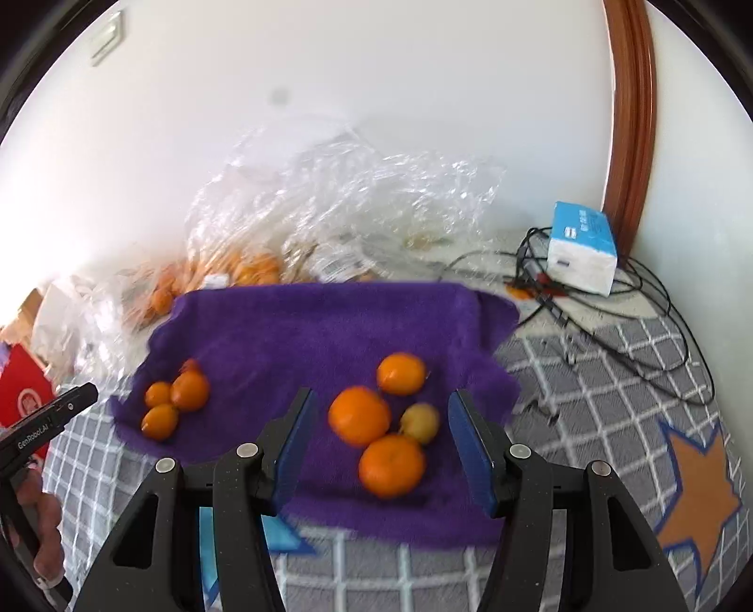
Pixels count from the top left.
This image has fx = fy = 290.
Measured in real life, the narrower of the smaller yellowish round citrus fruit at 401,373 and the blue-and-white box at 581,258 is the smaller yellowish round citrus fruit.
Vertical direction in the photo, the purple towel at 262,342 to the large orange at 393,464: down.
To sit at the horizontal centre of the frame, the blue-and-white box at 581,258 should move left.
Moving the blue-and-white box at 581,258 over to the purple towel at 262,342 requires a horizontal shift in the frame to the left.
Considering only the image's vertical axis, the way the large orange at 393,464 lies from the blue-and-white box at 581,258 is down.
